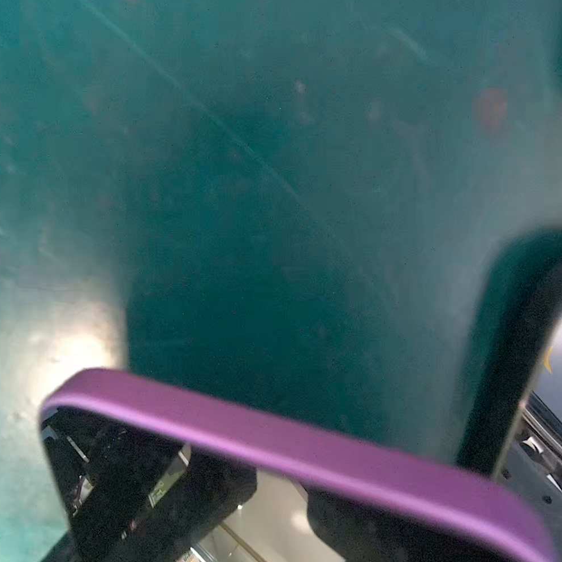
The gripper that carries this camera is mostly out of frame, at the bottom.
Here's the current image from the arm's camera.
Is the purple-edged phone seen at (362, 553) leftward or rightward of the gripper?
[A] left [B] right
B

